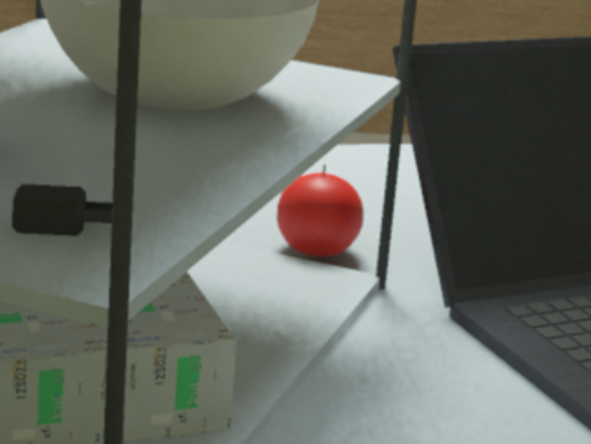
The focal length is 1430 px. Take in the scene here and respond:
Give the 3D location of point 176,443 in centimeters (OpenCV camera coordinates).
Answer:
(-7.2, 13.3, 86.6)

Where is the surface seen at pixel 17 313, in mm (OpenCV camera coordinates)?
(-169, 56, 872)

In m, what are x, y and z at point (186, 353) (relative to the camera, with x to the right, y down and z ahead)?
(-0.065, 0.078, 0.853)

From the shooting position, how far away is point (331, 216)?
1142 millimetres

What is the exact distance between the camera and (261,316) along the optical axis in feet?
3.42

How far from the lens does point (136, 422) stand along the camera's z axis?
85.9 centimetres

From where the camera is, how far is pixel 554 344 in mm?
1029

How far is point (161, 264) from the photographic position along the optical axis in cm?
71.1

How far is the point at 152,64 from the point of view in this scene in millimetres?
896

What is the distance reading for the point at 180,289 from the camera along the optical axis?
92.3cm

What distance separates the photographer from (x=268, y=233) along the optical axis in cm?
122.0

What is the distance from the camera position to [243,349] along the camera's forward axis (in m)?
0.99
